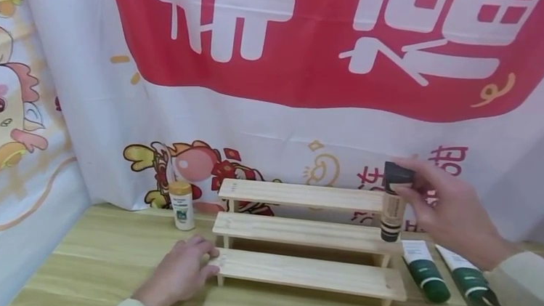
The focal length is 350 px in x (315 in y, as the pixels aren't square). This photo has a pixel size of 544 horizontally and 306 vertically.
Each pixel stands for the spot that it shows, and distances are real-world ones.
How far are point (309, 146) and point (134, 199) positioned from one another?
393mm

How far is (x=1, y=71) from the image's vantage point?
481 millimetres

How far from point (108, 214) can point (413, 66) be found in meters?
0.653

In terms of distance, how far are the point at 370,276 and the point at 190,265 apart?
10.93 inches

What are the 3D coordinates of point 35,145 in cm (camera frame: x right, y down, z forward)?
(-40.3, -1.5, 55.2)

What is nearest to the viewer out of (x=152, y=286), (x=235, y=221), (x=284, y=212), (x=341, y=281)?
(x=152, y=286)

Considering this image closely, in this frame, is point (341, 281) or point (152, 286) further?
point (341, 281)

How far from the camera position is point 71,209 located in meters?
0.681

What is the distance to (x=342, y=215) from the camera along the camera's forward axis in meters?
0.707

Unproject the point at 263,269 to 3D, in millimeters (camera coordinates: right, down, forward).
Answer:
(-15, 205, 564)

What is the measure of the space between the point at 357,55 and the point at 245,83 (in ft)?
0.573

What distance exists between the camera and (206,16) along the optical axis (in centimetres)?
49.1

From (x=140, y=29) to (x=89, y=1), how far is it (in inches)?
3.41

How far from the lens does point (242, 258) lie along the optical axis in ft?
1.899

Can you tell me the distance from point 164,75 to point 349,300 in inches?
19.90

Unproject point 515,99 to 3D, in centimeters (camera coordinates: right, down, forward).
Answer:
(35.7, -8.8, 56.3)

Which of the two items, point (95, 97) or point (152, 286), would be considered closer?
point (152, 286)

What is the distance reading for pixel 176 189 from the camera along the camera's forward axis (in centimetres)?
62.7

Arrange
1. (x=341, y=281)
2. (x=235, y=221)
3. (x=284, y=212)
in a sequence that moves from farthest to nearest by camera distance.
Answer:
(x=284, y=212), (x=235, y=221), (x=341, y=281)

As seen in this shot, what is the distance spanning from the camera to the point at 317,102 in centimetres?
57.5

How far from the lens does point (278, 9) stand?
48.1 centimetres

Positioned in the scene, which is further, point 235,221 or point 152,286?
point 235,221

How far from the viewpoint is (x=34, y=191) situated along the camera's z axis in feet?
1.887
